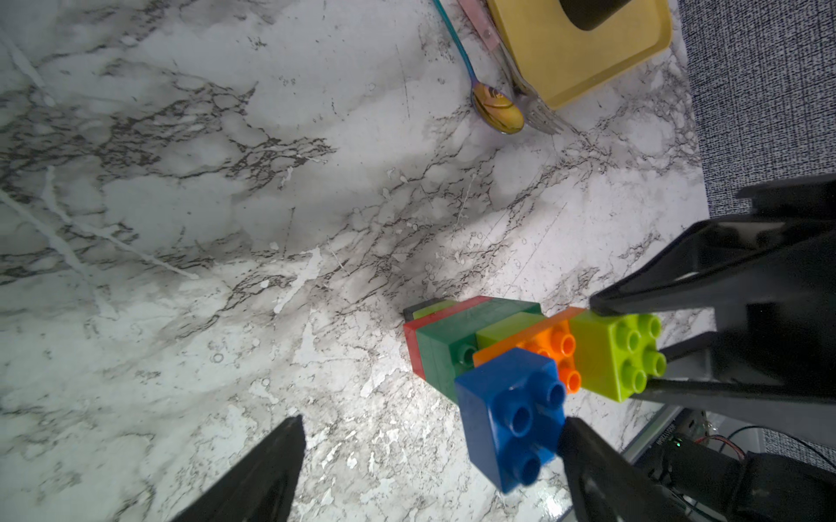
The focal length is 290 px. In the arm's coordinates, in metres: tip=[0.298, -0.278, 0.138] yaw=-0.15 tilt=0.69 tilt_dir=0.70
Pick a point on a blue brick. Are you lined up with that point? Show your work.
Blue brick: at (510, 411)
Going straight down, the gripper lands at: (343, 348)
Error right in the picture ≈ 0.013 m
Error up in the picture ≈ 0.013 m (as if seen from straight overhead; perspective puts the point's pixel below the landing spot)
Picture right, in the arm's axes = (cos(yaw), sin(yaw)) = (cos(-0.15), sin(-0.15)) = (0.989, -0.149)
Picture up, in the arm's axes = (-sin(yaw), cos(yaw)) = (0.149, 0.989)
Move = error right * picture right + error up * picture up = 0.013 * (0.989, -0.149) + 0.013 * (0.149, 0.989) = (0.015, 0.011) m
Target = tip + move = (0.298, -0.278) + (0.015, 0.011) = (0.313, -0.267) m
Distance to move = sqrt(0.015^2 + 0.011^2) = 0.019 m
Lined up (within 0.02 m)? 0.019 < 0.02, so yes
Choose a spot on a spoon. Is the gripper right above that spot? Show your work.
Spoon: at (497, 108)
Going straight down, the gripper lands at: (343, 348)
Error right in the picture ≈ 0.125 m
Error up in the picture ≈ 0.180 m
Picture right, in the arm's axes = (cos(yaw), sin(yaw)) = (cos(-0.15), sin(-0.15)) = (0.989, -0.149)
Picture up, in the arm's axes = (-sin(yaw), cos(yaw)) = (0.149, 0.989)
Move = error right * picture right + error up * picture up = 0.125 * (0.989, -0.149) + 0.180 * (0.149, 0.989) = (0.150, 0.159) m
Target = tip + move = (0.298, -0.278) + (0.150, 0.159) = (0.448, -0.119) m
Distance to move = sqrt(0.150^2 + 0.159^2) = 0.219 m
Lined up (within 0.02 m)? 0.219 >= 0.02, so no
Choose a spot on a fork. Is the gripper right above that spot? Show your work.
Fork: at (543, 120)
Going straight down, the gripper lands at: (343, 348)
Error right in the picture ≈ 0.189 m
Error up in the picture ≈ 0.188 m
Picture right, in the arm's axes = (cos(yaw), sin(yaw)) = (cos(-0.15), sin(-0.15)) = (0.989, -0.149)
Picture up, in the arm's axes = (-sin(yaw), cos(yaw)) = (0.149, 0.989)
Move = error right * picture right + error up * picture up = 0.189 * (0.989, -0.149) + 0.188 * (0.149, 0.989) = (0.215, 0.158) m
Target = tip + move = (0.298, -0.278) + (0.215, 0.158) = (0.513, -0.120) m
Distance to move = sqrt(0.215^2 + 0.158^2) = 0.267 m
Lined up (within 0.02 m)? 0.267 >= 0.02, so no
